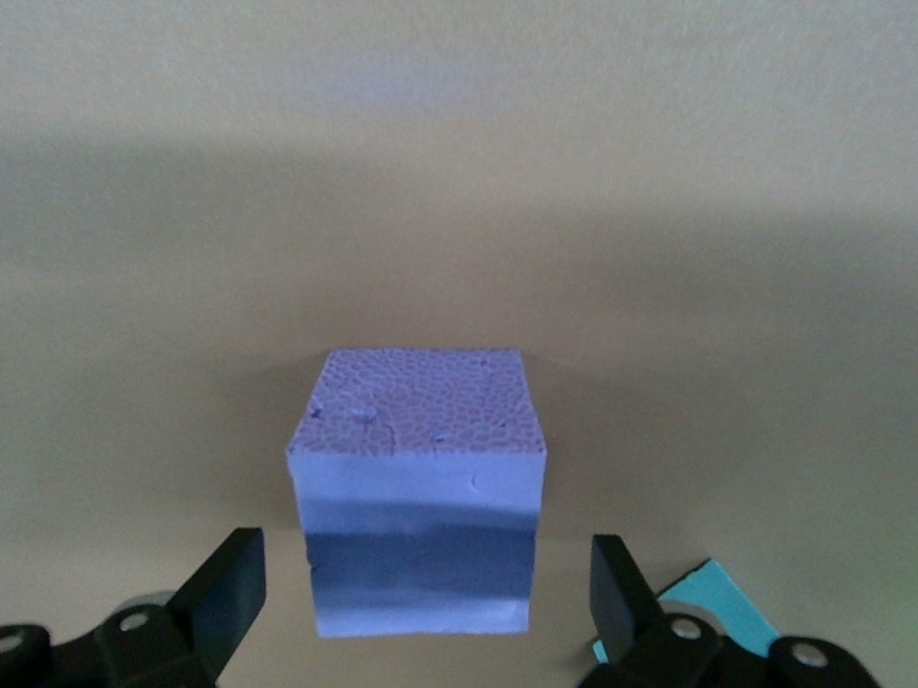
If a robot told to pick up whichever of the teal block near [713, 595] or the purple block near [418, 492] is on the right grabbed the wrong one, which did it grab? the purple block
Hand placement for shoving the teal block near [713, 595] toward the gripper: right or left side of it, from the camera's view? right
Dragging both straight at the camera, does the teal block near [713, 595] reach it before the purple block near [418, 492]? no
Moving at the same steady speed straight from the camera, which could the gripper reach last, the purple block near [418, 492] or the teal block near [713, 595]? the teal block
